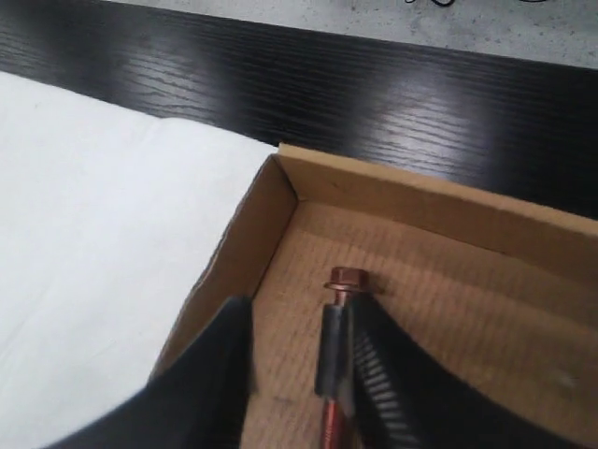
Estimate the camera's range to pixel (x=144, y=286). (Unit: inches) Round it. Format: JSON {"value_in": 9}
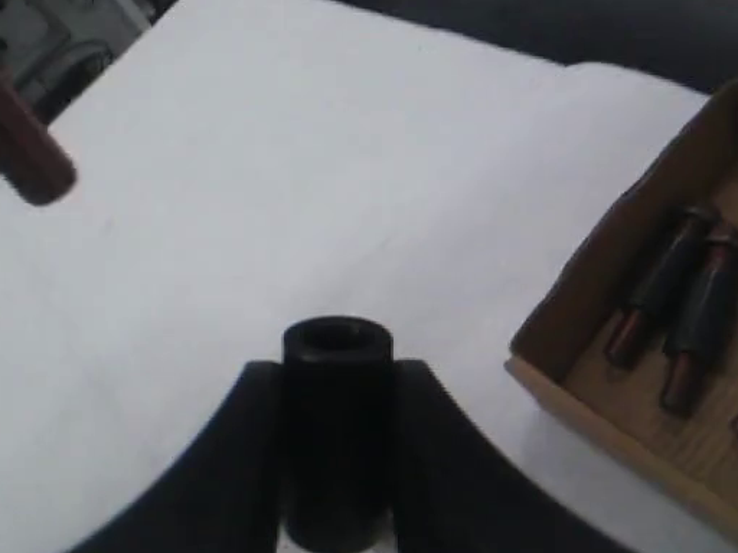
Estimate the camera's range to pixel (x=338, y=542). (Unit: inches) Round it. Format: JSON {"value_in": 4}
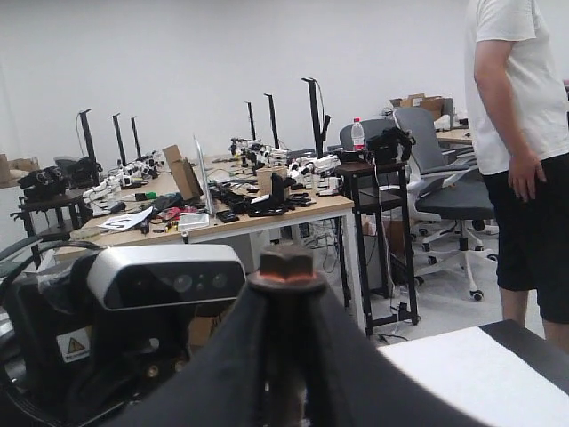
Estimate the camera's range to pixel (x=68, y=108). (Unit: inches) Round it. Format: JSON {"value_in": 165}
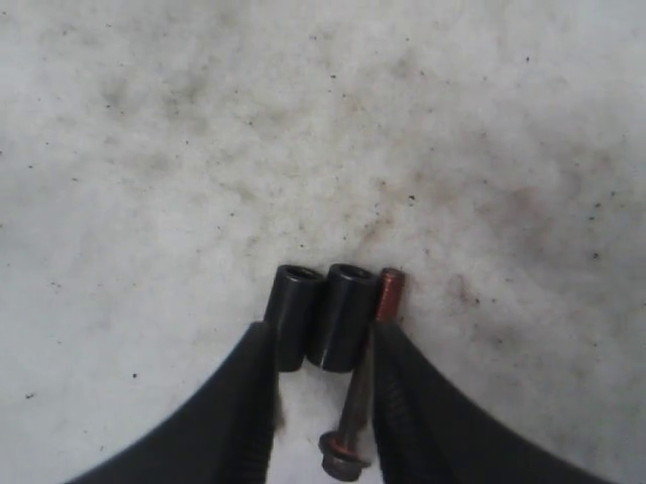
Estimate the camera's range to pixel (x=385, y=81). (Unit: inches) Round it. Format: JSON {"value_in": 7}
